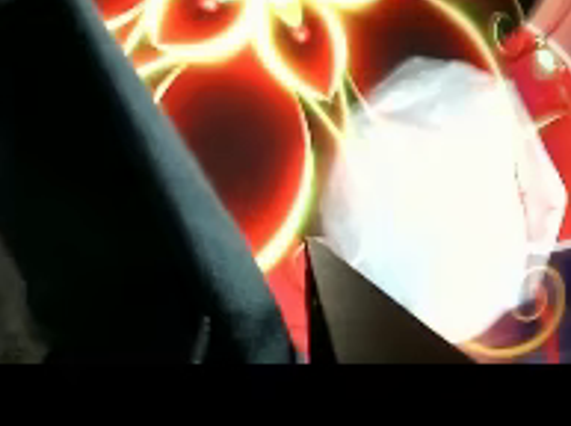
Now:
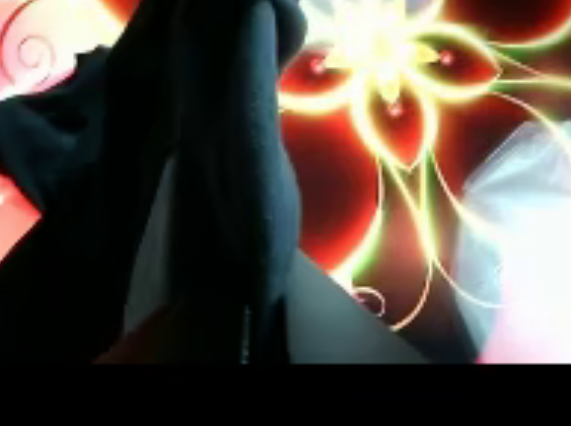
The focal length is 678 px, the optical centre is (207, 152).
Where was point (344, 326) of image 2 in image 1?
on the gripper
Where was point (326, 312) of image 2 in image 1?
on the gripper
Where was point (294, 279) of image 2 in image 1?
on the gripper
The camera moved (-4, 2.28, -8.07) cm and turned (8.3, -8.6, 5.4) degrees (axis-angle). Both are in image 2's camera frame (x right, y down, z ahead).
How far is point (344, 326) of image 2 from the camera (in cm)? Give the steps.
Same point in image 1: it moves with the camera, so can't triangulate
Estimated depth ~ 11.6 cm
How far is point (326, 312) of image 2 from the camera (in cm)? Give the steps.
Same point in image 1: it moves with the camera, so can't triangulate
Estimated depth ~ 12.1 cm
